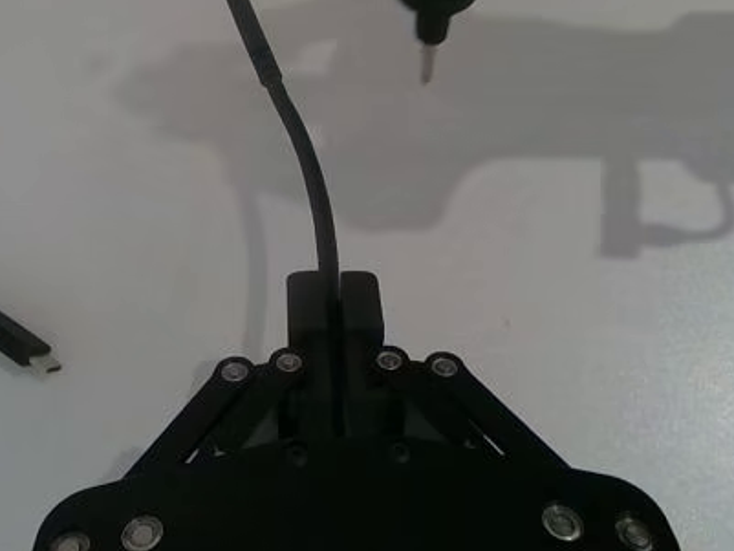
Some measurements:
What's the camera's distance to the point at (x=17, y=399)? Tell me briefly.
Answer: Approximately 196 mm.
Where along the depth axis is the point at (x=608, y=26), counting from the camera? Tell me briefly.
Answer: Depth: 237 mm.
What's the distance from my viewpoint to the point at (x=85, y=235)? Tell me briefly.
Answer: Close to 211 mm.
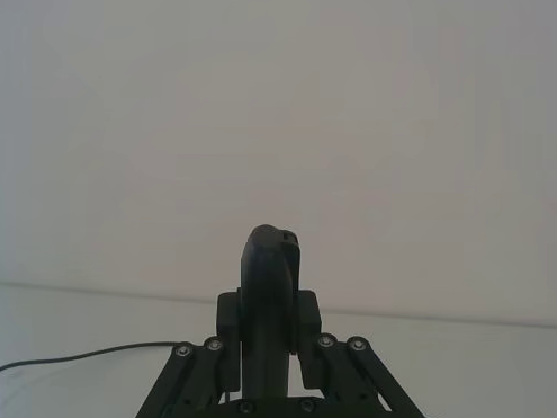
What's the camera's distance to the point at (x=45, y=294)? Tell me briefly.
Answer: Approximately 698 mm.
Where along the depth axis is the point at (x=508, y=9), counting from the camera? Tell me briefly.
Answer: Depth: 414 mm.
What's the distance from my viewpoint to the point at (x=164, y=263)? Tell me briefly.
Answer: Close to 651 mm.
